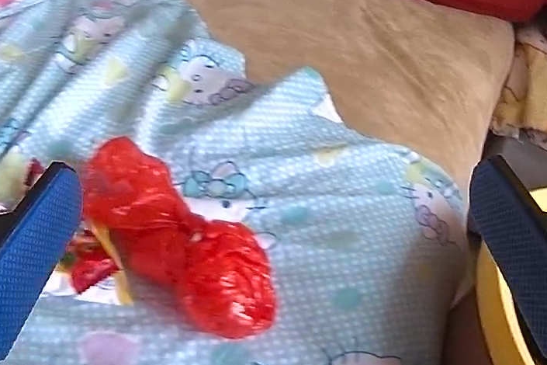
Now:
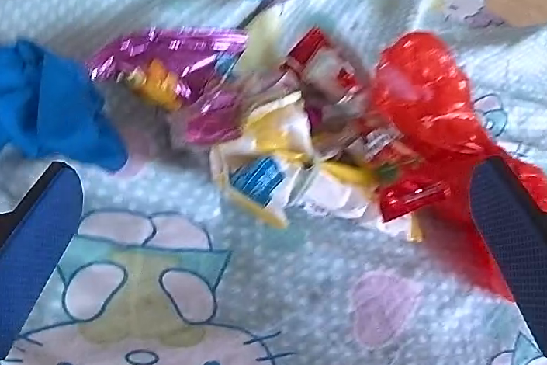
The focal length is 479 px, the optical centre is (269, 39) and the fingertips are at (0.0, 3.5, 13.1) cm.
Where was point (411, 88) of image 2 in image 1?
[114, 185]
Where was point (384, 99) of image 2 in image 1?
[89, 200]
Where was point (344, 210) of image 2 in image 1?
[59, 291]
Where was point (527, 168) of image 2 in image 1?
[217, 227]
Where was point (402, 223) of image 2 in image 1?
[103, 293]
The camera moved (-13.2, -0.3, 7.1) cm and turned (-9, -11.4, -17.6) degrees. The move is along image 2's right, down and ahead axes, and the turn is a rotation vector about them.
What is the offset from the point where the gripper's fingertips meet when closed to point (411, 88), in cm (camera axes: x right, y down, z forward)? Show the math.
In image 1: (114, 185)
Lens distortion: too large to triangulate
Estimated depth ≈ 23.6 cm
Right of the camera ≈ 7.3 cm
Down from the camera ≈ 2.5 cm
Offset = (right, down, depth) - fingertips = (7.3, 2.5, 23.6) - (0.0, 3.5, 13.1) = (7.3, -1.0, 10.5) cm
If I closed now, would that point be between the fingertips? no
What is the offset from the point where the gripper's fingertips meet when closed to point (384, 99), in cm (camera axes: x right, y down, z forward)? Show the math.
In image 1: (89, 200)
Lens distortion: too large to triangulate
Estimated depth ≈ 22.9 cm
Right of the camera ≈ 5.6 cm
Down from the camera ≈ 3.0 cm
Offset = (right, down, depth) - fingertips = (5.6, 3.0, 22.9) - (0.0, 3.5, 13.1) = (5.6, -0.5, 9.8) cm
If I closed now, would that point be between the fingertips? no
